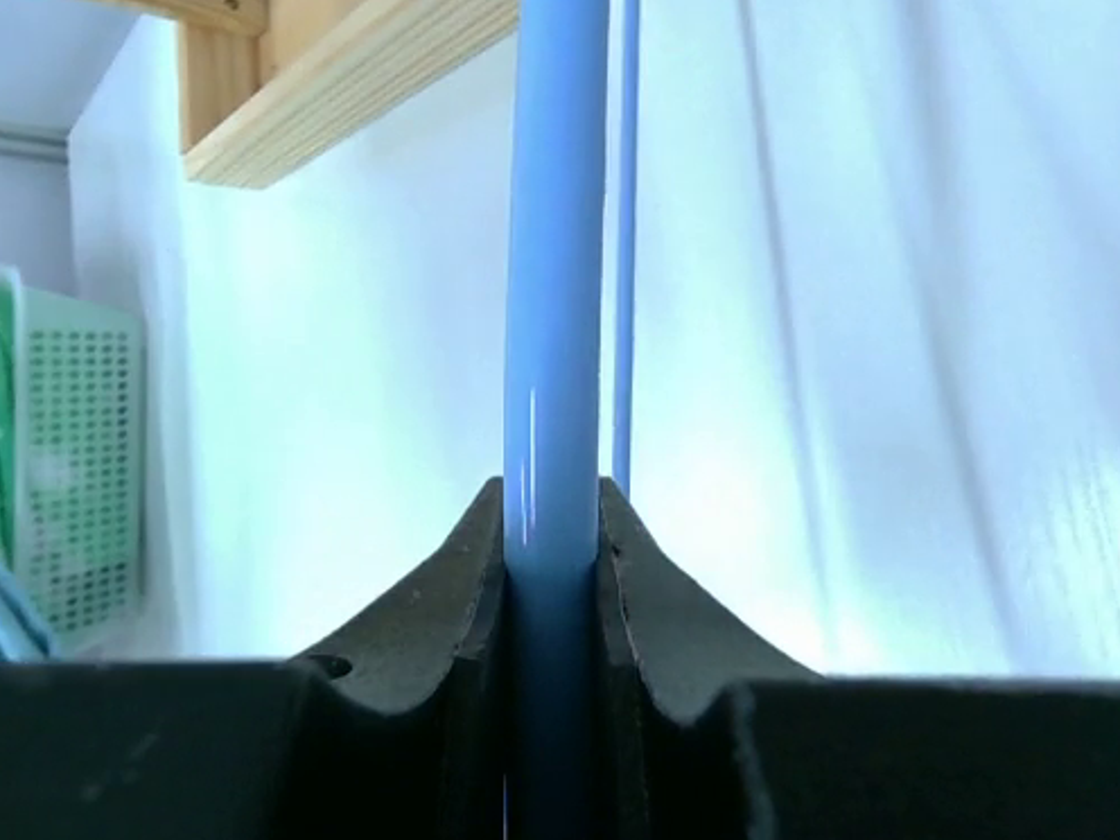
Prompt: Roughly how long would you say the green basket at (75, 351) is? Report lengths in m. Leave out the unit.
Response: 0.290

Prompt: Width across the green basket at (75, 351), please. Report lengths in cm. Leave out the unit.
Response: 9.9

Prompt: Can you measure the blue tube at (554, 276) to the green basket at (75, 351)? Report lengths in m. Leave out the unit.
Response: 0.733

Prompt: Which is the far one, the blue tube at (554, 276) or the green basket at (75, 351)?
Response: green basket

